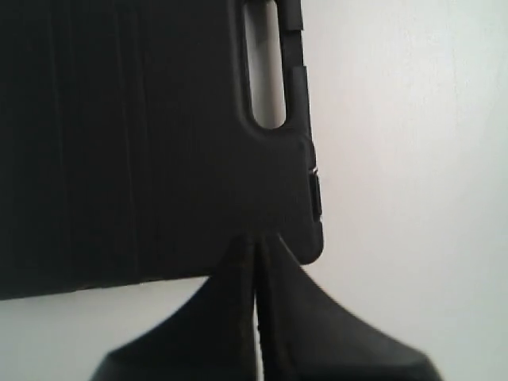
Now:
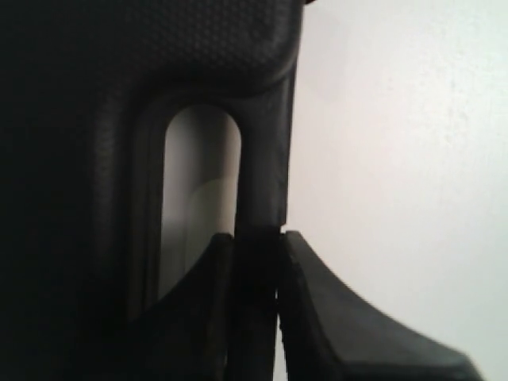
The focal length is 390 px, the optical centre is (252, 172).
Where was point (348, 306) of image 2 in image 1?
on the gripper
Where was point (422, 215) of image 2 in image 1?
[395, 35]
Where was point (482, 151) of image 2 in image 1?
out of view
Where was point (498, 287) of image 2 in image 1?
[444, 67]
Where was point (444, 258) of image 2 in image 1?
[411, 56]
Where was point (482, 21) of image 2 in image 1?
out of view
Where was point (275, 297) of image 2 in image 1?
on the gripper
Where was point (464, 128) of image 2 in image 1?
out of view
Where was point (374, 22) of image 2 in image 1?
out of view
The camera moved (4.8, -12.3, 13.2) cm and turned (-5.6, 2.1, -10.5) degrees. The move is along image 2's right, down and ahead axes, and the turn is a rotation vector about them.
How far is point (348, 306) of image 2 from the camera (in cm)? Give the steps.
Same point in image 1: it moves with the camera, so can't triangulate
Depth ≈ 7.6 cm
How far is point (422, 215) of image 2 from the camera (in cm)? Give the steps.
Same point in image 1: (395, 35)
Lens distortion: small
With the camera's turn undone = (395, 35) rotated by (5.6, -2.1, 10.5) degrees = (410, 21)
Shift in y = 21 - 215 = -194 px
Pixels from centre = 21 - 172 = -151 px
Depth = (focal length * move down - pixels from centre * move ahead) / shift = (390 * (-12.3) - (-151) * 13.2) / (-194) = (-4797 - (-1993.2)) / (-194) = -2803.8 / (-194) = 14.5 cm
